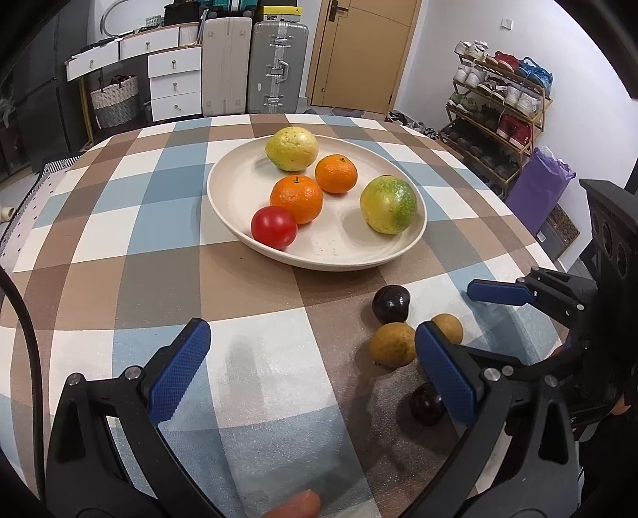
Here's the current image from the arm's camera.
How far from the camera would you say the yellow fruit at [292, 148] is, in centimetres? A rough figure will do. Approximately 24 centimetres.
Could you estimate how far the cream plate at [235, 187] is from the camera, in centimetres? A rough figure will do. The cream plate at [235, 187] sits about 24 centimetres away.
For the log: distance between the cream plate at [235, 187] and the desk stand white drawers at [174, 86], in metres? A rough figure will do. ~1.58 metres
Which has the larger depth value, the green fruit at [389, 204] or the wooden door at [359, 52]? I think the wooden door.
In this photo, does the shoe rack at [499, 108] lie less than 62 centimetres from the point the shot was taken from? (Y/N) N
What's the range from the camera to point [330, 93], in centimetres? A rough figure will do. That's 199 centimetres.
